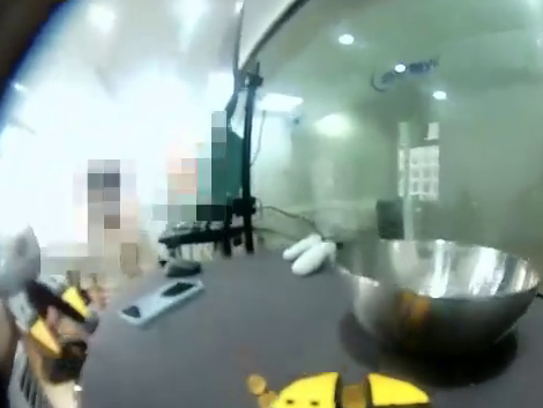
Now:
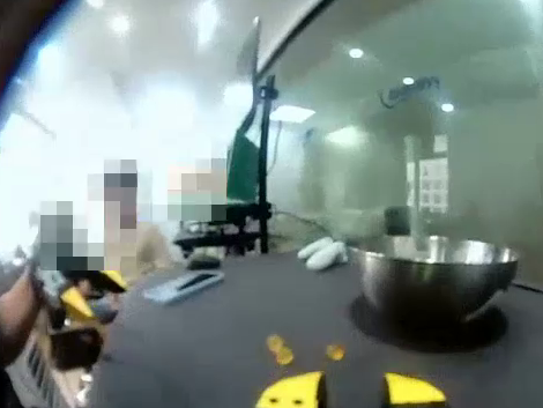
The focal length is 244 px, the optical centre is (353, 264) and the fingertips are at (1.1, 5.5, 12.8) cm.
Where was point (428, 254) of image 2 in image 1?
[430, 266]
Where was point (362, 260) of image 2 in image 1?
[353, 285]
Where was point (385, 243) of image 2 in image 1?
[379, 253]
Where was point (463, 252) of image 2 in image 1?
[471, 261]
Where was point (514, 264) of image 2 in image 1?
[534, 291]
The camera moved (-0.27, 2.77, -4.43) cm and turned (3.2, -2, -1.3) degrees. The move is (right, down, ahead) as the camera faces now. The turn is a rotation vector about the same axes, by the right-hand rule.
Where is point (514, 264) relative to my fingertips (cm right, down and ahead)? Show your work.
In image 1: (534, 291)
Lens distortion: too large to triangulate
Depth ≈ 19.0 cm
Right of the camera ≈ 14.8 cm
Down from the camera ≈ 0.0 cm
From the fingertips = (right, down, depth) − fingertips = (14.8, 0.0, 19.0) − (1.1, 5.5, 12.8) = (13.7, -5.5, 6.2) cm
Between the fingers? no
